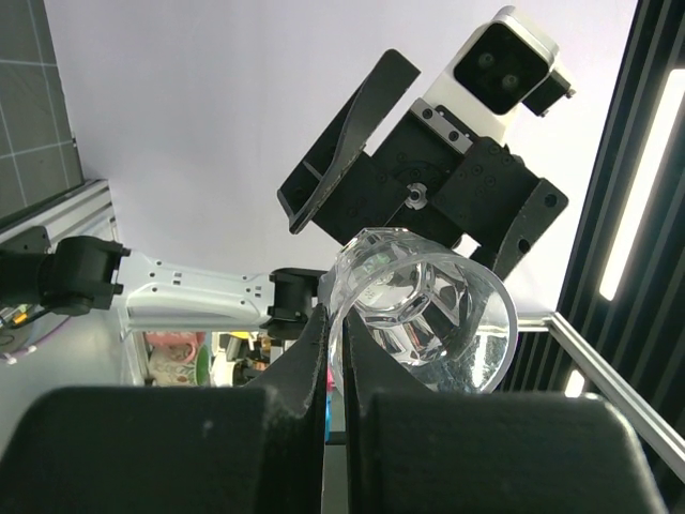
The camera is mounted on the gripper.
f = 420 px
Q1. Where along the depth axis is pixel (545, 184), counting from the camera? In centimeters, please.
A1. 22.8 centimeters or so.

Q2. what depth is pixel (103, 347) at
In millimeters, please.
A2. I'd say 756 millimeters.

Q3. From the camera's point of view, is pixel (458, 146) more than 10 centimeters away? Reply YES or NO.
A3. YES

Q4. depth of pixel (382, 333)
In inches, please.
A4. 6.6 inches or so.

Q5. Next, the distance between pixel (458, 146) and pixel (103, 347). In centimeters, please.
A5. It's about 75.6 centimeters.

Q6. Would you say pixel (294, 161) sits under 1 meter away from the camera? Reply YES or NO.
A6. YES

